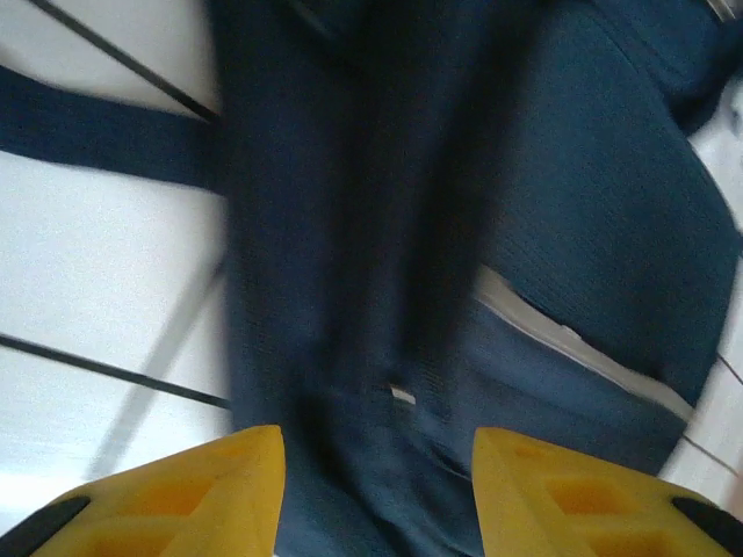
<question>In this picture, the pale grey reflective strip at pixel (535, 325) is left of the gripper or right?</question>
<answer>right</answer>
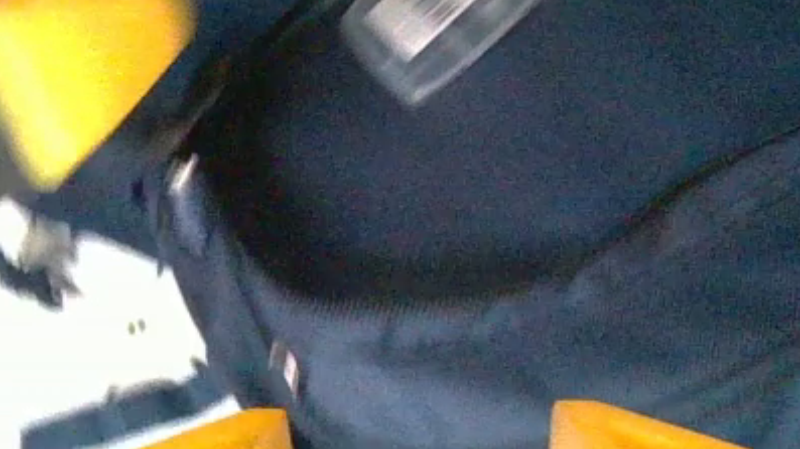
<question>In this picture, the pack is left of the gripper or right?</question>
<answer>right</answer>
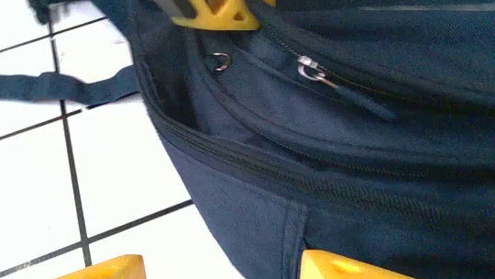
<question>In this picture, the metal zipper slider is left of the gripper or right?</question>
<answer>right</answer>
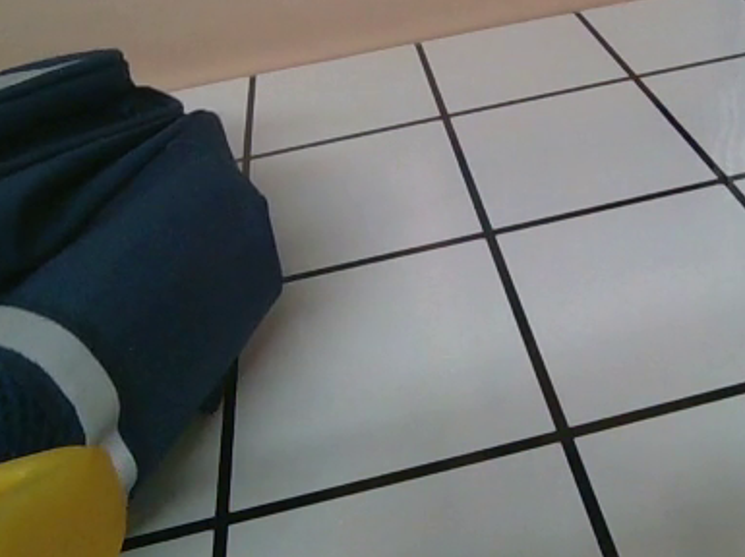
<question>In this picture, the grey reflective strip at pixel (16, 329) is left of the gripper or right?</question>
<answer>left</answer>
